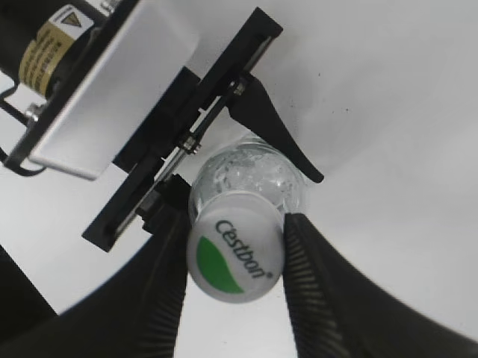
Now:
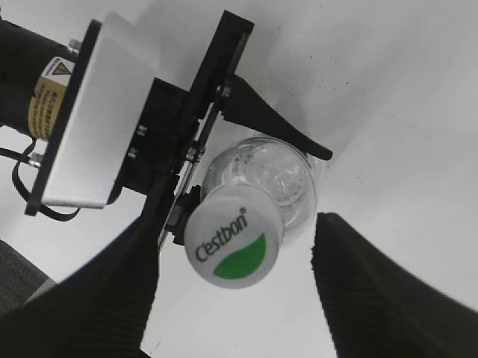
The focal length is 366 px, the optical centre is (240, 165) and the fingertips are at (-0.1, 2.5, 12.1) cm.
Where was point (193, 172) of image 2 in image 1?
[180, 161]
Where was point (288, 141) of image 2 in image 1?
[286, 155]
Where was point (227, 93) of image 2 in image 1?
[240, 91]
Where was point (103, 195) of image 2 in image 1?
[97, 167]
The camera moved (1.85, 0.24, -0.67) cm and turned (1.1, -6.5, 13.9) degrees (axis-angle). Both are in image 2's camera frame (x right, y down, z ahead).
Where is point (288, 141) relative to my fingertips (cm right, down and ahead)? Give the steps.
Match in image 1: (286, 155)
Lens distortion: small
Corrected for the turn = (286, 155) rotated by (-1.1, 6.5, -13.9) degrees = (326, 146)
Disparity in x = 326 - 288 = 38 px
Pixels from centre = 326 - 240 = 86 px
Depth = (focal length * move right - pixels from centre * move ahead) / disparity = (366 * 1.85 - 86 * (-0.67)) / 38 = (677.1 - (-57.62)) / 38 = 734.72 / 38 = 19.3 cm
Right of the camera = (x - centre x) * depth / focal length = (288 - 240) * 19.3 / 366 = 2.5 cm
Down from the camera = (y - centre y) * depth / focal length = (141 - 165) * 19.3 / 366 = -1.3 cm
Offset = (right, down, depth) - fingertips = (2.5, -1.3, 19.3) - (-0.1, 2.5, 12.1) = (2.6, -3.8, 7.2) cm
Between the fingers? no
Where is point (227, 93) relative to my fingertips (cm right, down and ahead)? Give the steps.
Match in image 1: (240, 91)
Lens distortion: small
Corrected for the turn = (240, 91) rotated by (-1.1, 6.5, -13.9) degrees = (264, 95)
Disparity in x = 264 - 227 = 37 px
Pixels from centre = 264 - 240 = 24 px
Depth = (focal length * move right - pixels from centre * move ahead) / disparity = (366 * 1.85 - 24 * (-0.67)) / 37 = (677.1 - (-16.08)) / 37 = 693.18 / 37 = 18.7 cm
Right of the camera = (x - centre x) * depth / focal length = (227 - 240) * 18.7 / 366 = -0.7 cm
Down from the camera = (y - centre y) * depth / focal length = (93 - 165) * 18.7 / 366 = -3.7 cm
Offset = (right, down, depth) - fingertips = (-0.7, -3.7, 18.7) - (-0.1, 2.5, 12.1) = (-0.6, -6.2, 6.6) cm
Between the fingers? no
